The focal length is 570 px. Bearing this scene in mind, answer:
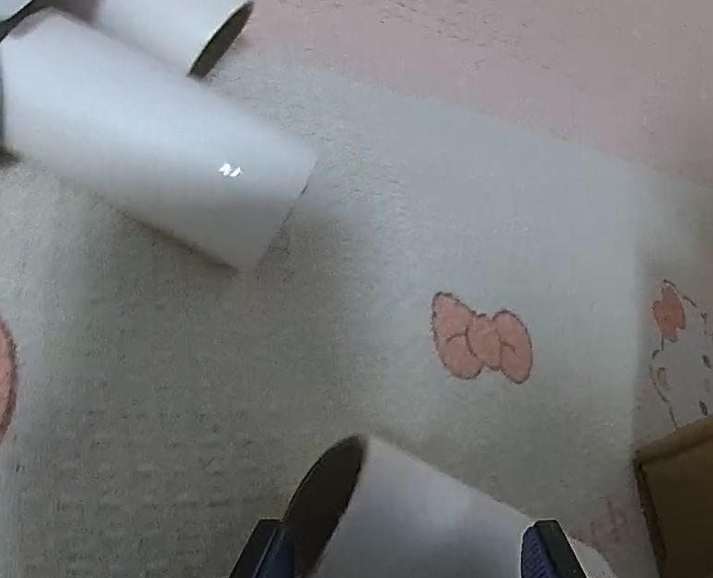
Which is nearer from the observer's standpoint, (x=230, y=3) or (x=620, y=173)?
(x=230, y=3)

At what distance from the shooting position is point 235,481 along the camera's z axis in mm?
140

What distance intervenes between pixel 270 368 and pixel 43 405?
0.216 ft

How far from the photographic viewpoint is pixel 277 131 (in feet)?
0.51

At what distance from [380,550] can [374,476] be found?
1.6 centimetres

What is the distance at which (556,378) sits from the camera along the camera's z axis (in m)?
0.23

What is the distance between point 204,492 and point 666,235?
1.222 feet

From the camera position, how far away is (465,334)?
21.2 centimetres

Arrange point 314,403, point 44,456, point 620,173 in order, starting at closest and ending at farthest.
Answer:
1. point 44,456
2. point 314,403
3. point 620,173

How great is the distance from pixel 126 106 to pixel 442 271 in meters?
0.14

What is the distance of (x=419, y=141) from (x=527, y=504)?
0.548 feet

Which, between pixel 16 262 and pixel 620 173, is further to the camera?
pixel 620 173

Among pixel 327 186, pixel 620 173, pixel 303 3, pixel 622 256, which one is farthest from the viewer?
pixel 620 173

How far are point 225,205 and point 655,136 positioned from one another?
0.39 meters

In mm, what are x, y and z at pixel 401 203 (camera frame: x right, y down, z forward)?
(18, -35, 230)

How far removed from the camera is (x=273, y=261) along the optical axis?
0.18 meters

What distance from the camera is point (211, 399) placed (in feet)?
0.48

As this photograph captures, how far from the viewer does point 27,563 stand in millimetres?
102

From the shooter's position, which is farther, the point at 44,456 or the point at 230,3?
the point at 230,3

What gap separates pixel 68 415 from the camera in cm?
12.5

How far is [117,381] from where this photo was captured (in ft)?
0.45

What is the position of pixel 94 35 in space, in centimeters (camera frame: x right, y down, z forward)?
(-7.4, -7.4, 13.7)

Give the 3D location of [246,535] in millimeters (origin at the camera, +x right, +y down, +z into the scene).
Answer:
(-30, 62, 134)
